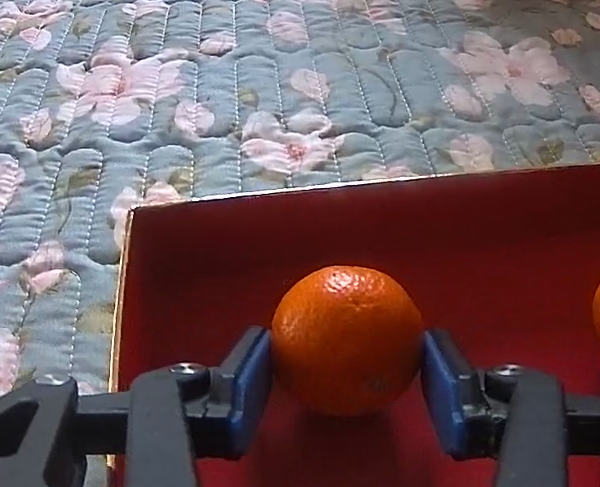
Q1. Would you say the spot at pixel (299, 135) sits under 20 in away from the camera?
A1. Yes.

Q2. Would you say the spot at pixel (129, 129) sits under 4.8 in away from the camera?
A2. No.

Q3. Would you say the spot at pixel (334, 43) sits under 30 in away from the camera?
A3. Yes.

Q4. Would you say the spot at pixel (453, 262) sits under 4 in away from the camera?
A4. No.

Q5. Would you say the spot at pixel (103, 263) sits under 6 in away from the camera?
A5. No.

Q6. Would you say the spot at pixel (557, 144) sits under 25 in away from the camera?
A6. Yes.

